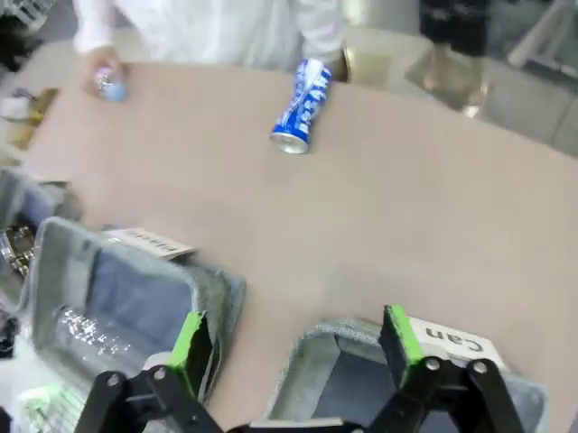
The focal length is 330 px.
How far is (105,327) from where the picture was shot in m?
0.43

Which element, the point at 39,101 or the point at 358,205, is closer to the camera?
the point at 358,205

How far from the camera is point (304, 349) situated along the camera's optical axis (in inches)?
13.34

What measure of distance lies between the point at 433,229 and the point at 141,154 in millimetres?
462

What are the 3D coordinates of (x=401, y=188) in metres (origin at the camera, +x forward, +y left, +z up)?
(0.385, -0.140, 0.042)

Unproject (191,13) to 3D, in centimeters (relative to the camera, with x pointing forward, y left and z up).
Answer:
(46.8, 17.1, 36.5)

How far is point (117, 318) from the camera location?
0.43 m

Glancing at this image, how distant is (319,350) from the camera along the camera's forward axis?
13.65 inches

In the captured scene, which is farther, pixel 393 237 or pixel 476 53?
pixel 476 53

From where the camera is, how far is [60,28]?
2598mm

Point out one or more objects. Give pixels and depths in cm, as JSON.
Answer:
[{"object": "desk", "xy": [406, 207], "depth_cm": 37.8}]

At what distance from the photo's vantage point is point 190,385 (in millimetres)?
112

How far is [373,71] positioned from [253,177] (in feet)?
4.04

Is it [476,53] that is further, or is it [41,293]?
[476,53]

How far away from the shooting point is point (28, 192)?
554mm

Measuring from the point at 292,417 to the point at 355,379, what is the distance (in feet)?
0.29

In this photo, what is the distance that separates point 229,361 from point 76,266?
0.30 m

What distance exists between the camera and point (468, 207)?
0.36 metres
